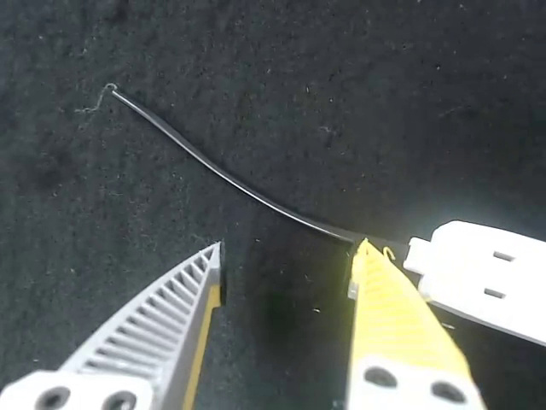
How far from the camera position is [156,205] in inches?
5.98

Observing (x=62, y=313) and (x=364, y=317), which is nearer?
(x=364, y=317)

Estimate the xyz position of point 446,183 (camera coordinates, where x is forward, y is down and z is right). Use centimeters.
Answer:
(14.3, -0.6, 6.8)

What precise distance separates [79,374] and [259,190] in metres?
0.091

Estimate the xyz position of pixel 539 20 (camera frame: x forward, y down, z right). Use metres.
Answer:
(0.155, -0.071, 0.111)

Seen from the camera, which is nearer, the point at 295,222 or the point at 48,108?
the point at 295,222

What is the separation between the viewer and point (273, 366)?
5.28 inches

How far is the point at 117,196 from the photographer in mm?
154

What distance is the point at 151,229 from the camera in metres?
0.150

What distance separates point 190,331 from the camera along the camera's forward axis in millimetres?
89

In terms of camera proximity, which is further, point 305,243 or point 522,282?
point 305,243

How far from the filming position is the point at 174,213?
0.493 feet

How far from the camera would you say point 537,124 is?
0.145 meters

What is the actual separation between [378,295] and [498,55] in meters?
0.117

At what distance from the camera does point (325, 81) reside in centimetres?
15.8

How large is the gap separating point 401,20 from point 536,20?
0.175 feet

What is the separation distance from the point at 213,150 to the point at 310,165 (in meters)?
0.039

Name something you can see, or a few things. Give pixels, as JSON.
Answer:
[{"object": "thin black cord", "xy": [213, 166]}]
